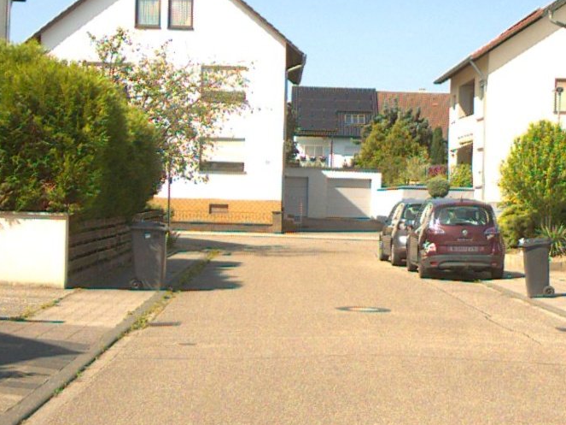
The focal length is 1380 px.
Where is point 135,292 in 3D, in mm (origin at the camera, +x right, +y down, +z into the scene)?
(-2377, 1218, 22251)

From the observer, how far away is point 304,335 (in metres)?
15.6

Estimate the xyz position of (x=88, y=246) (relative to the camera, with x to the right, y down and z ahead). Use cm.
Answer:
(-347, 58, 2474)

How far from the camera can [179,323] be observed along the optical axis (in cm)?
1743

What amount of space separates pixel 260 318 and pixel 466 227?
11.4 metres

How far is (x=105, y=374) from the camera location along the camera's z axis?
1226cm

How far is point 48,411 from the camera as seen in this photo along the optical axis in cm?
1006

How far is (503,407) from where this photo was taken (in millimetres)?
10379

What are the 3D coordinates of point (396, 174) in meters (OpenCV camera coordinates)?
(6.20, -1.96, 75.13)

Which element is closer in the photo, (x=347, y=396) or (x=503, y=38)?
(x=347, y=396)

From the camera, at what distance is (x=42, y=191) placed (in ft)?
71.8

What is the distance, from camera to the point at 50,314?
17788 mm

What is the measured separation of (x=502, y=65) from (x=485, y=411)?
1891 inches

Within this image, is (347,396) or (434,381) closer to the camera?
(347,396)

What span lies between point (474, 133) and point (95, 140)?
40.5 meters

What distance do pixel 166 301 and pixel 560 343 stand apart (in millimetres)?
7065

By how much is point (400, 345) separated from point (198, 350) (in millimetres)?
2185

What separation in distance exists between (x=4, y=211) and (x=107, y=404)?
12.1 meters

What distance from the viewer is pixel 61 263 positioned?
2195cm

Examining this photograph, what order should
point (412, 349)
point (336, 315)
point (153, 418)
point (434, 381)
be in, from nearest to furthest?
point (153, 418) < point (434, 381) < point (412, 349) < point (336, 315)

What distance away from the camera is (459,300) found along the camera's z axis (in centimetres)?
2222

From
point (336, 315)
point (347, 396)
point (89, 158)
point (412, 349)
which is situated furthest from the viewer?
point (89, 158)
